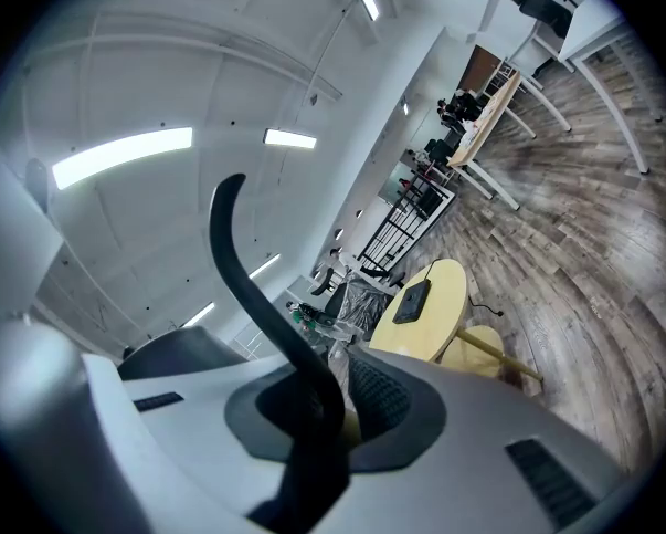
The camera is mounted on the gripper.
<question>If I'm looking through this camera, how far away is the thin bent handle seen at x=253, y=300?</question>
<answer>0.068 metres</answer>
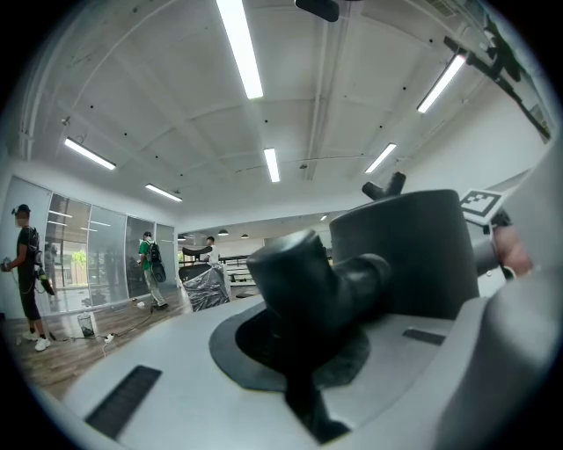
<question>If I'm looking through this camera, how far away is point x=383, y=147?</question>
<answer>2.717 metres</answer>
